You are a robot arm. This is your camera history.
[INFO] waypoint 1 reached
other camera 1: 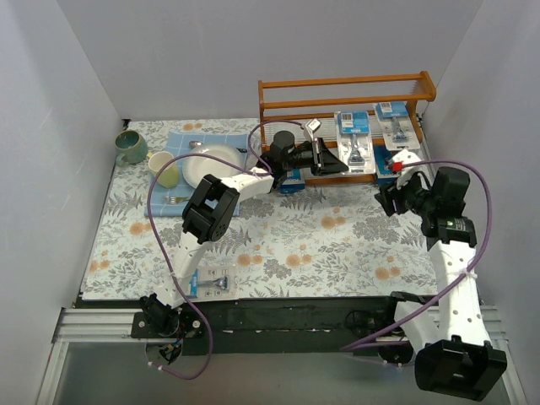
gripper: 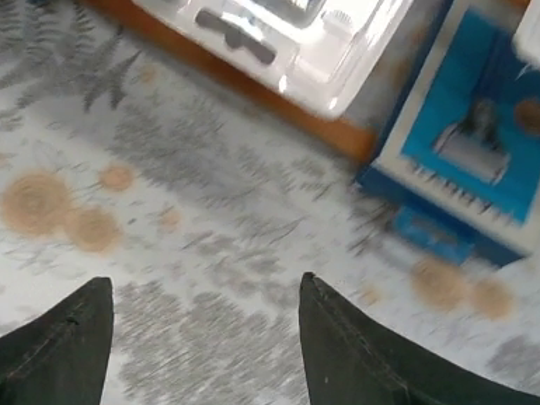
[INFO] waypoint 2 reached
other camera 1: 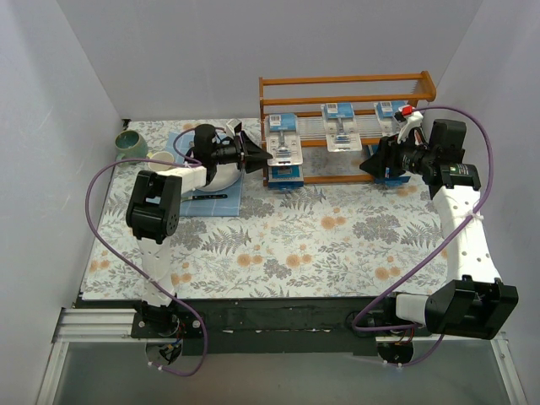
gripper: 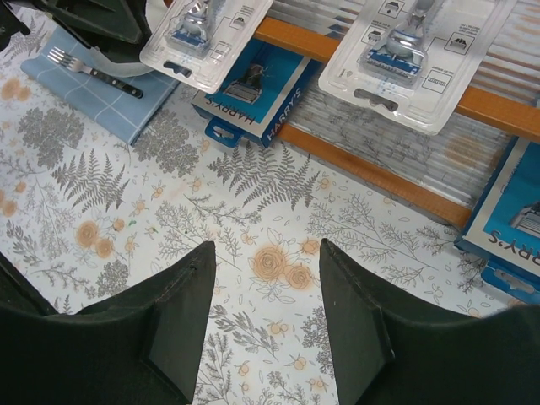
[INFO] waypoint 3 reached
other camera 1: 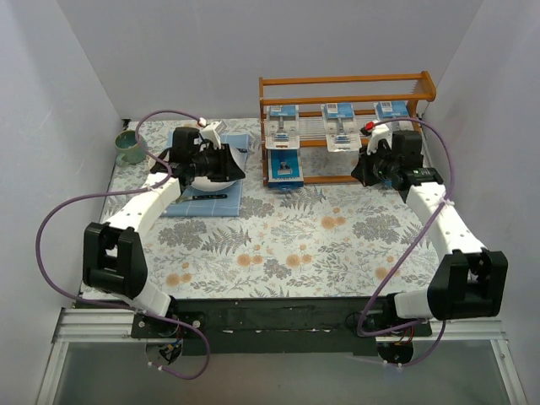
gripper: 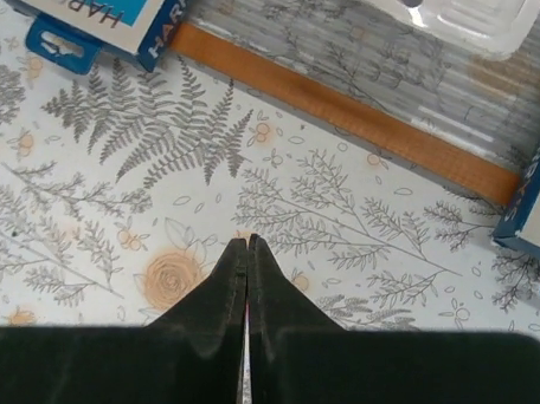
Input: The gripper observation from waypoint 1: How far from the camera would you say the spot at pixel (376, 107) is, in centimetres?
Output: 42.3 cm.
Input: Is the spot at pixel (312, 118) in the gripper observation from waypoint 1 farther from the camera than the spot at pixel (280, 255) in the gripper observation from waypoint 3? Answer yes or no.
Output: Yes.
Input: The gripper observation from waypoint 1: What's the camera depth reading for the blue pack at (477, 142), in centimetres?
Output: 37.0 cm.
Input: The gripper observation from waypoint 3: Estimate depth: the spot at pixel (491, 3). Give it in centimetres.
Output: 15.5 cm.
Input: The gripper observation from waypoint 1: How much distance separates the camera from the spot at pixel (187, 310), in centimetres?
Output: 35.1 cm.
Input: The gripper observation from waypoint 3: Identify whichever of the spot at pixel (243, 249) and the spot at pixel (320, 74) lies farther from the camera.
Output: The spot at pixel (320, 74).
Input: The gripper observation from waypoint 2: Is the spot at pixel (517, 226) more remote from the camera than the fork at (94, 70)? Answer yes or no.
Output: No.
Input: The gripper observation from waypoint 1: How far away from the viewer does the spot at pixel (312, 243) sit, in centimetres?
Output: 38.5 cm.
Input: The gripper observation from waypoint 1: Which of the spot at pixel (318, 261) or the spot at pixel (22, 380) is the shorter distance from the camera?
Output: The spot at pixel (22, 380).
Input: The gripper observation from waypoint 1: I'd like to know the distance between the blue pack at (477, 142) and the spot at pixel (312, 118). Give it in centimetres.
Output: 10.7 cm.
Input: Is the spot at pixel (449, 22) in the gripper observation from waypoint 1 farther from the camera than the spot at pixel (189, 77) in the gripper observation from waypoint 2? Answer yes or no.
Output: Yes.
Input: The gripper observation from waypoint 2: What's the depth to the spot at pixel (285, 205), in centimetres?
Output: 42.5 cm.
